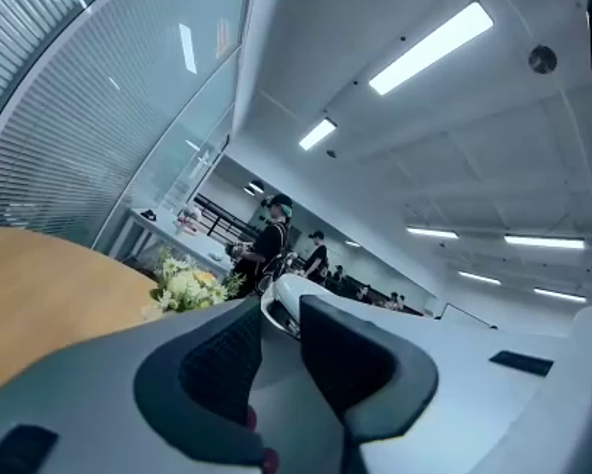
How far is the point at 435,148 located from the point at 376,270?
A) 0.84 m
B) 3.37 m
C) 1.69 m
B

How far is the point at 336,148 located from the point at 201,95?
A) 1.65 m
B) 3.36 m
B

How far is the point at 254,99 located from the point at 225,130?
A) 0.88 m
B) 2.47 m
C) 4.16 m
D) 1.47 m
A

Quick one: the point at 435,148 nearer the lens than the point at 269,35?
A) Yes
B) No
B

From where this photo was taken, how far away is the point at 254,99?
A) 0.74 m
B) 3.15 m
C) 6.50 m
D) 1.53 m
B

